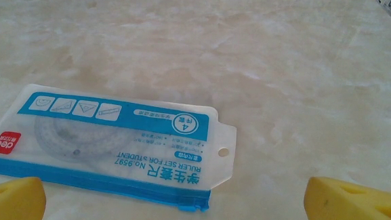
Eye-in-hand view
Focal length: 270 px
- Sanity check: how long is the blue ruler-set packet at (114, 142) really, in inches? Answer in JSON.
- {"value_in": 7.4}
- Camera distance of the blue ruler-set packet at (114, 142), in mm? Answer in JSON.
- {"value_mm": 199}
